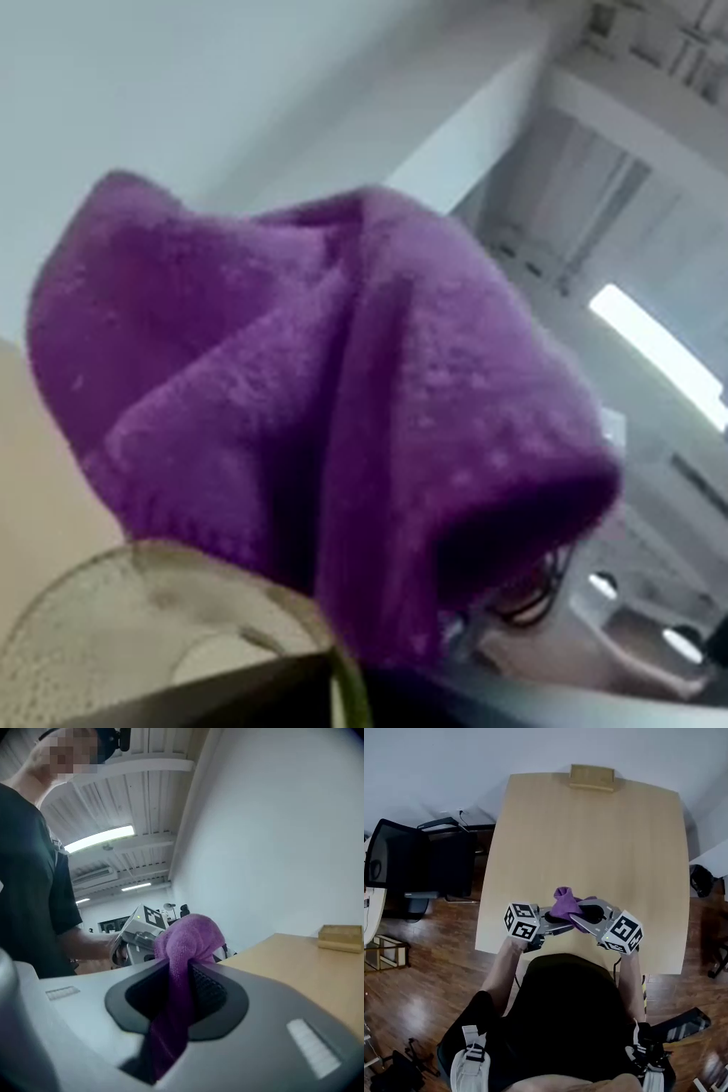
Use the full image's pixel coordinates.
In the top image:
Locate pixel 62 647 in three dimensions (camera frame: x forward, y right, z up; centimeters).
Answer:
(9.1, -8.4, -7.8)

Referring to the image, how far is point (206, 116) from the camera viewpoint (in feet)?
2.733

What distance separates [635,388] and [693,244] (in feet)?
4.607

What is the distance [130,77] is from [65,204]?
25.0 centimetres

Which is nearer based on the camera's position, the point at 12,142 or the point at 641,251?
the point at 12,142

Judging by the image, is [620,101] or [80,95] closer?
[80,95]

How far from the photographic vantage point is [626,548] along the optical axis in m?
3.570

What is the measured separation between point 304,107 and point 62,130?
0.594 metres

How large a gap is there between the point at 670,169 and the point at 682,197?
45.8cm

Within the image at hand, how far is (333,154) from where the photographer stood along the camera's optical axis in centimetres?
112.2

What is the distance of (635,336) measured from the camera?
2002mm

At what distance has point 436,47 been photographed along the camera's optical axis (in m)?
1.210

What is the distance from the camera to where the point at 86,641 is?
0.095m

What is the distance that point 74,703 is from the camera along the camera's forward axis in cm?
8.8

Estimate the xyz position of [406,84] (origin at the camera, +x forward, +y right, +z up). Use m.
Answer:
(1.175, 0.129, 0.790)

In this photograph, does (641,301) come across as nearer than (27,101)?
No

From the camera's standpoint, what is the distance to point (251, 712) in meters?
0.062
